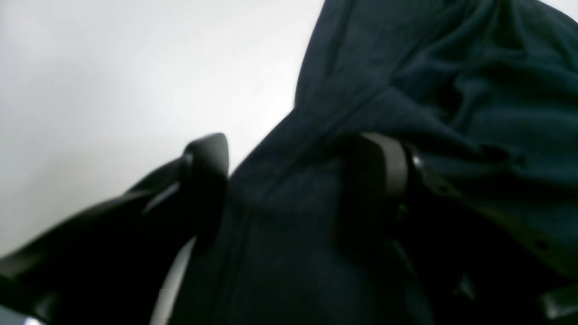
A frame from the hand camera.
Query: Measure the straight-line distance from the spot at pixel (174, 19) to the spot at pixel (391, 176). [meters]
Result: 0.156
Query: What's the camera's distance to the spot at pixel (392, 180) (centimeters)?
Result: 7.7
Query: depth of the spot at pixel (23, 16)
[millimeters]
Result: 140
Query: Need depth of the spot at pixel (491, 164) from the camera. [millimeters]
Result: 120
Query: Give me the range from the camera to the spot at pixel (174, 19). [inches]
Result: 5.8
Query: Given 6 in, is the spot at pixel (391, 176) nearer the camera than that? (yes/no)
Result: yes
